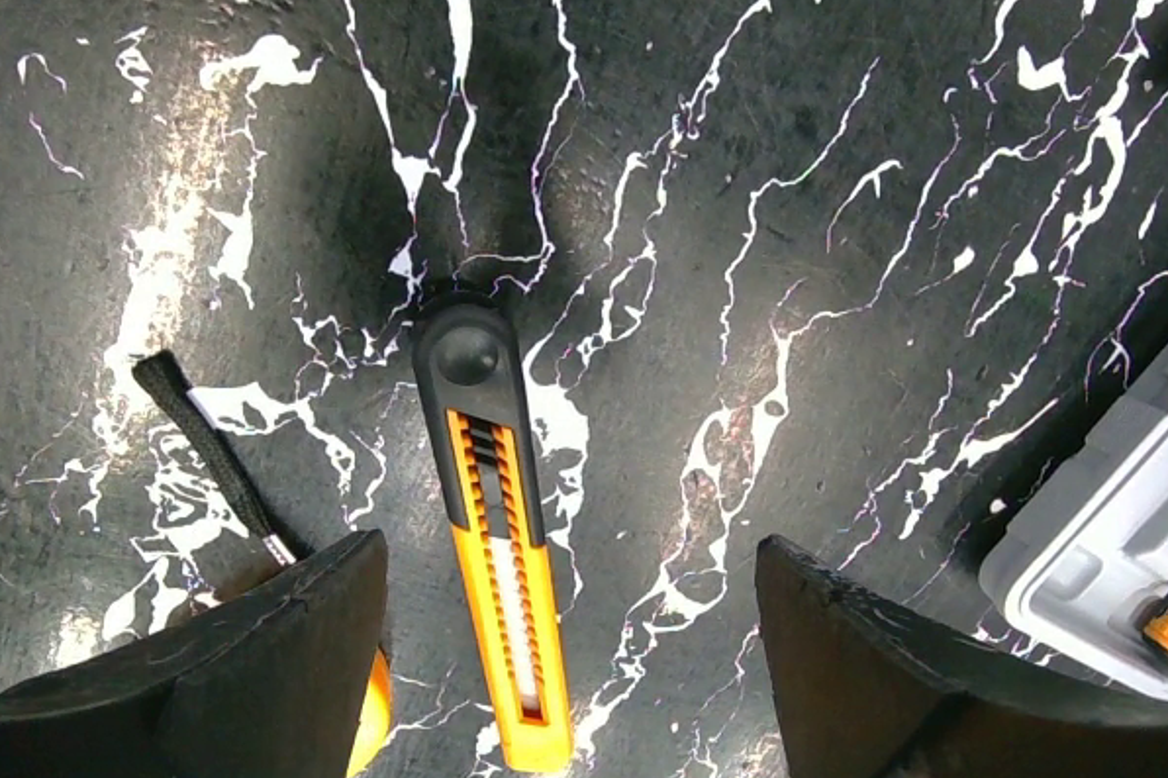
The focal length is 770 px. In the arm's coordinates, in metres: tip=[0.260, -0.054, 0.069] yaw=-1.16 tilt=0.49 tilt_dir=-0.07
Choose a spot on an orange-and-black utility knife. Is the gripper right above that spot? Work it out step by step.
Orange-and-black utility knife: at (467, 363)
Going straight down, the gripper lands at: (526, 453)
Error right in the image ≈ -0.013 m
Error up in the image ≈ 0.024 m
Image right, in the arm's axes = (cos(yaw), sin(yaw)) = (cos(-1.16), sin(-1.16)) = (0.399, -0.917)
Image up, in the arm's axes = (-sin(yaw), cos(yaw)) = (0.917, 0.399)
Move = error right × image right + error up × image up = -0.013 × (0.399, -0.917) + 0.024 × (0.917, 0.399) = (0.017, 0.021) m
Target = tip + move = (0.260, -0.054) + (0.017, 0.021) = (0.277, -0.033) m
Length of the move = √(0.017² + 0.021²) = 0.027 m
Lined up (within 0.02 m)? 0.027 ≥ 0.02, so no
